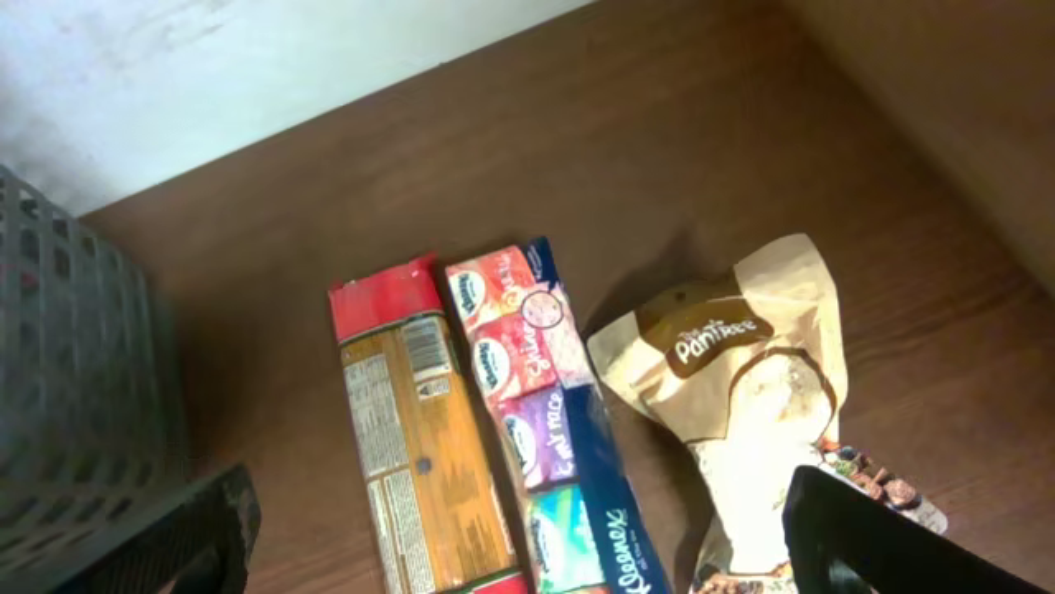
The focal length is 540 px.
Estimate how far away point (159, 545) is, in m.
0.070
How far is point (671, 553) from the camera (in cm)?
32.9
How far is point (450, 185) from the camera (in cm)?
47.3
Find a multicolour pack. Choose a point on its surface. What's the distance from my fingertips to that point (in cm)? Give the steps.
Where the fingertips would meet: pixel (521, 491), depth ≈ 9.5 cm
Multicolour pack: pixel (587, 538), depth ≈ 28.2 cm
Forward = object depth − fingertip depth = 28.2 − 9.5 = 18.7 cm
Right of the fingertips ≈ 3.5 cm
Down from the fingertips ≈ 9.4 cm
Total distance = √(forward² + right² + down²) = √(18.7² + 3.5² + 9.4²) = 21.2 cm
